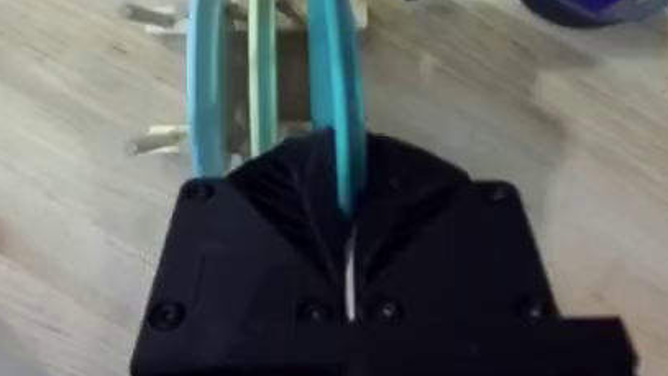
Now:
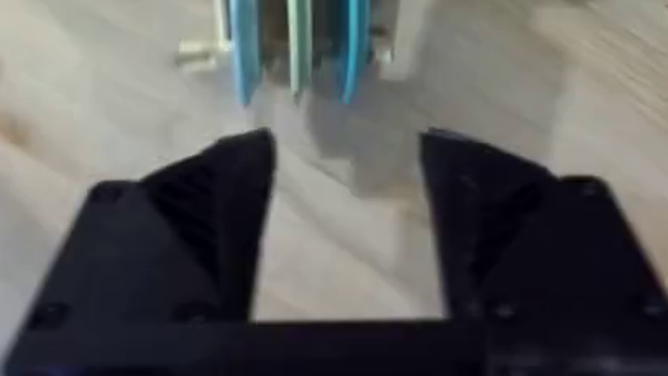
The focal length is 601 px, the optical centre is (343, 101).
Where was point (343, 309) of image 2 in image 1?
out of view
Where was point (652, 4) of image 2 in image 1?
[653, 80]
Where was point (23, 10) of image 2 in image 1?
[2, 105]
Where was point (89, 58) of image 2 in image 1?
[68, 152]
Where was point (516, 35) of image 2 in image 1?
[513, 116]
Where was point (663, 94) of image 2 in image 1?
out of view
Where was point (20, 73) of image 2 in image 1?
out of view
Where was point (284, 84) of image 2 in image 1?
hidden
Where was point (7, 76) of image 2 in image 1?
out of view
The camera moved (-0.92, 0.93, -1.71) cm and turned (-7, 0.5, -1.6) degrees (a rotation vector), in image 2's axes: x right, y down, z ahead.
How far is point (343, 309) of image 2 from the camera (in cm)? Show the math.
Same point in image 1: out of view, so can't triangulate
Depth by eye ≈ 39.3 cm
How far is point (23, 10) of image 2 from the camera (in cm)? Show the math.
Same point in image 1: (2, 105)
Lens distortion: small
With the camera's turn undone = (2, 105) rotated by (7, -0.5, 1.6) degrees = (-7, 21)
Disparity in x = -7 - 23 = -30 px
Pixels from centre = -7 - 343 = -350 px
Depth = (focal length × move right - pixels from centre × move ahead) / disparity = (601 × (-0.92) - (-350) × (-1.71)) / (-30) = (-552.92 - 598.5) / (-30) = -1151.42 / (-30) = 38.4 cm
